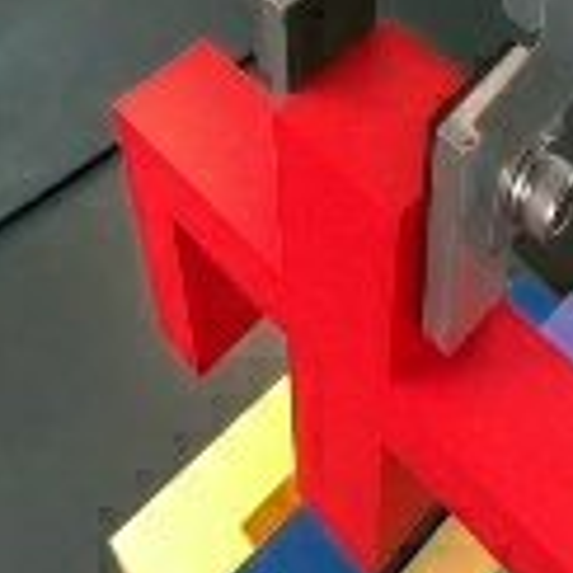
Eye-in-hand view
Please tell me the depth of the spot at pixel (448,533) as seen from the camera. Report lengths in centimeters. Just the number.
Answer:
32.6
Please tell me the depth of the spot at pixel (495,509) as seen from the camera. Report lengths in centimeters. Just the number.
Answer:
13.3
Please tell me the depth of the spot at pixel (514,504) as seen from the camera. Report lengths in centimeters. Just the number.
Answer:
13.0
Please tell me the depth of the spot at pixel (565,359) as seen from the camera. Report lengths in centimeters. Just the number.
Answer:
14.6
